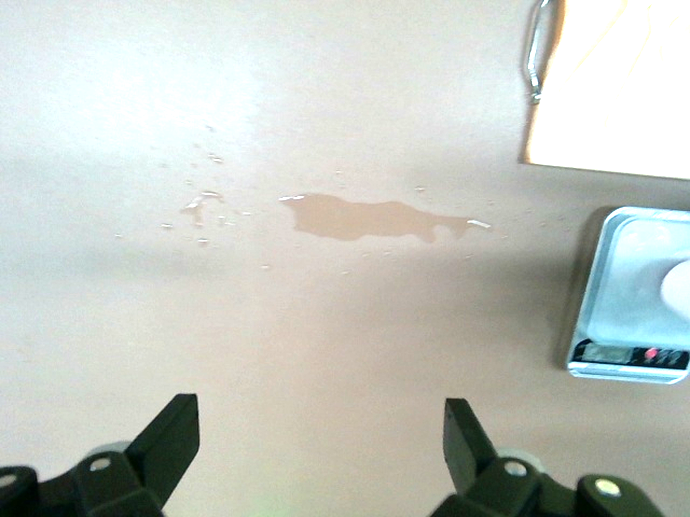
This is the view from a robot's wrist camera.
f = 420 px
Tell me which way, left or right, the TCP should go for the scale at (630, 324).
right

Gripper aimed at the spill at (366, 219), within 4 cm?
no

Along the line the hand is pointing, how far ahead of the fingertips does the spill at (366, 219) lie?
30.6 cm

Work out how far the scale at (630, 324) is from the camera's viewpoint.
45.6 cm

